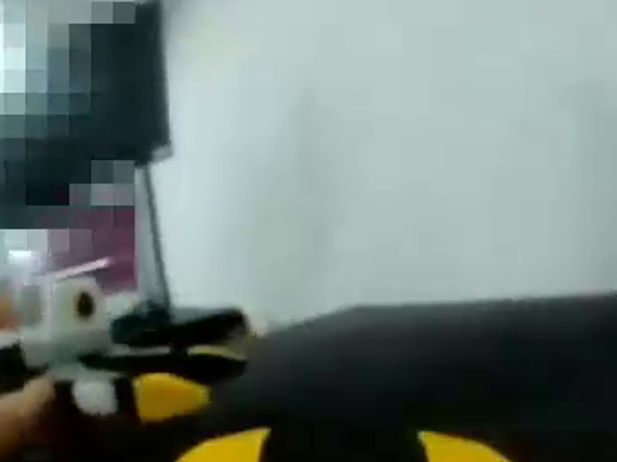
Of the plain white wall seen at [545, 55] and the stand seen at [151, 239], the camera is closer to the plain white wall.
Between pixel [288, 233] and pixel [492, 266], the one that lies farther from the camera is pixel [288, 233].
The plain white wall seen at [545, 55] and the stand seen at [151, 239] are two thousand two hundred thirty-three millimetres apart.
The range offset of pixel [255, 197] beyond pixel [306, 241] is one hundred eighty-three millimetres.
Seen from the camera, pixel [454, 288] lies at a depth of six hundred sixty-six millimetres.
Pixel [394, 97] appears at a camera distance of seven hundred seventeen millimetres.
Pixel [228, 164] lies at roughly one thousand three hundred twenty-three millimetres from the camera.
